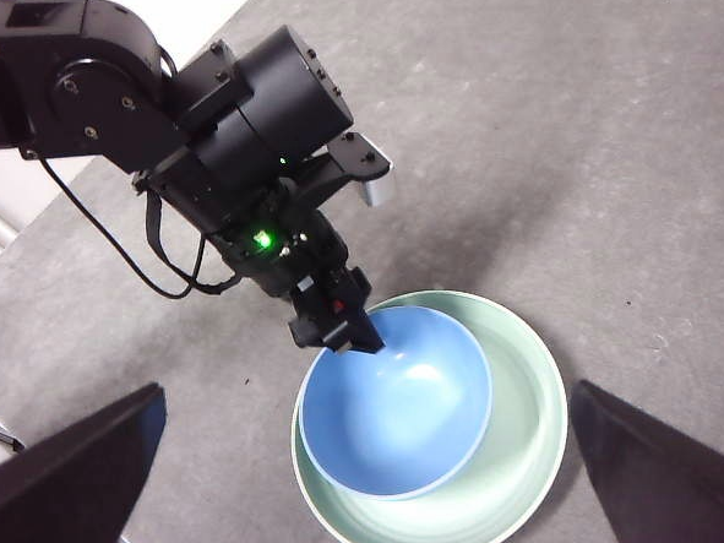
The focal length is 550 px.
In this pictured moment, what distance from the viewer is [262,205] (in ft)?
1.023

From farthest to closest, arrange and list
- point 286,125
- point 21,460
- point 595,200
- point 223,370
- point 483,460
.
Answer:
point 223,370, point 595,200, point 483,460, point 286,125, point 21,460

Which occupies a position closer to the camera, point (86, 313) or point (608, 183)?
point (608, 183)

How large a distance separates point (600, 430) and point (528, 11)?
0.672m

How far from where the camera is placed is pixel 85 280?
2.151 feet

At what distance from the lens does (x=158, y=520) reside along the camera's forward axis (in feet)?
1.448

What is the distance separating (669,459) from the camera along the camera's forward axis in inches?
3.41

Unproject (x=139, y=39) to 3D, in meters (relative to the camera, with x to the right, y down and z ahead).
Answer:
(-0.102, -0.106, 0.254)

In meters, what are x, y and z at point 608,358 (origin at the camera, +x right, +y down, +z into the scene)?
(0.175, 0.062, 0.392)

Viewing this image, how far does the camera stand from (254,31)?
2.910 feet

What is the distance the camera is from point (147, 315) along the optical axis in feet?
1.911

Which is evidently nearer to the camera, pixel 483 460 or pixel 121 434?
pixel 121 434

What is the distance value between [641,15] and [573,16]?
0.071 meters

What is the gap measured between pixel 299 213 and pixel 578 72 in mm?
404

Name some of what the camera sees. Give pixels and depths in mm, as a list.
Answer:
- bowl (397,401): 413 mm
- plate (524,445): 377 mm

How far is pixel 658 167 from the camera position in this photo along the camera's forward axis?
0.471 meters

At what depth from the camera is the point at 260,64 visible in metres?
0.271

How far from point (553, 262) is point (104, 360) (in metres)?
0.443
